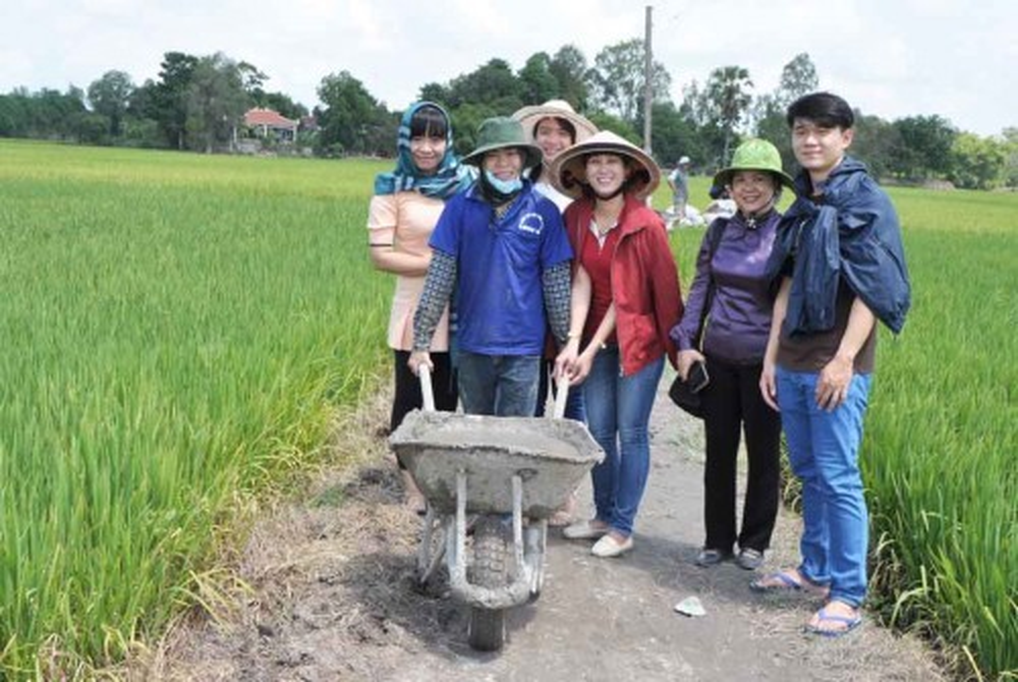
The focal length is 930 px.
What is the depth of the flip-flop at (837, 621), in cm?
303.3
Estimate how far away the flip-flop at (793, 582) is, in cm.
337.7
